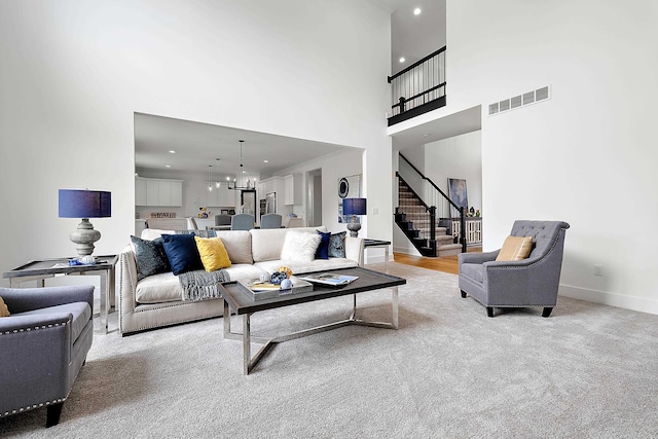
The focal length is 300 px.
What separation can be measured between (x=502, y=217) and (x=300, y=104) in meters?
3.82

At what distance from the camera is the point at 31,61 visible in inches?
133

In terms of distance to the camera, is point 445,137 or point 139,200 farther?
point 139,200

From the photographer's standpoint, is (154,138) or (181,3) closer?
(181,3)

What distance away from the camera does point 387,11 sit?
21.5 ft

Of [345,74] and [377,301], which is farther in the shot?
[345,74]

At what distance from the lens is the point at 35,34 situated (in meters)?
3.40

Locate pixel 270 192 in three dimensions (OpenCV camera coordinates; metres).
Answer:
(-2.08, -0.96, 10.64)

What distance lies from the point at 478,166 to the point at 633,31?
7.31 m

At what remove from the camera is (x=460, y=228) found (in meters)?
8.09

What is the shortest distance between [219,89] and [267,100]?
2.58ft

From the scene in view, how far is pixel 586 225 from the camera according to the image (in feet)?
11.8

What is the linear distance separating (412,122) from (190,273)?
4.84 m

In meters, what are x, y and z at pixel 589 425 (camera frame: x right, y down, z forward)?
(1.30, 1.02, 1.47)

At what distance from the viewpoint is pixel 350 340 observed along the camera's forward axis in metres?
2.43

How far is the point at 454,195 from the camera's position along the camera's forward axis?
9.66m

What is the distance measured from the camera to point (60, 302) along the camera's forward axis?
1.96 meters

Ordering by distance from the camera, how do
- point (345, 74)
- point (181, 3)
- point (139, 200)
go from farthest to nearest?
1. point (139, 200)
2. point (345, 74)
3. point (181, 3)

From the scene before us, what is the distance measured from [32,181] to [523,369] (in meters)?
5.07

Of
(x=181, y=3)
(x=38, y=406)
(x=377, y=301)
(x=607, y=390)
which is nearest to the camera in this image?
(x=38, y=406)

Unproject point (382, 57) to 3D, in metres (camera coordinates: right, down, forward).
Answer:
(1.18, -3.55, 6.48)

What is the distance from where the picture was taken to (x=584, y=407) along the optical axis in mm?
1604

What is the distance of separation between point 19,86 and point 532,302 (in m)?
5.95
